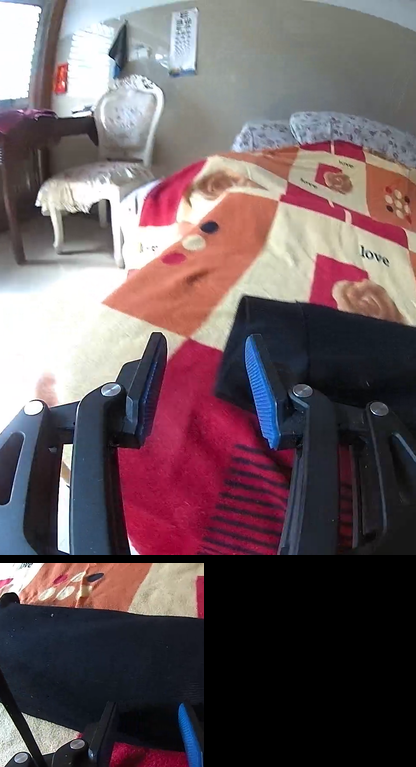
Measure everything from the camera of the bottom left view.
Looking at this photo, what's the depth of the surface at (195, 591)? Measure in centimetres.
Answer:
22.1
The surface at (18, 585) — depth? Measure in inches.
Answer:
15.1
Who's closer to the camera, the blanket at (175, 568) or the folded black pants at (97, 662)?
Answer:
folded black pants
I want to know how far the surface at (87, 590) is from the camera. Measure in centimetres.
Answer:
27.9
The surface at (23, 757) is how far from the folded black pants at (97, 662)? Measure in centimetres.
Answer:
9.3
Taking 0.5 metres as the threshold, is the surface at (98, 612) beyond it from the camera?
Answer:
no
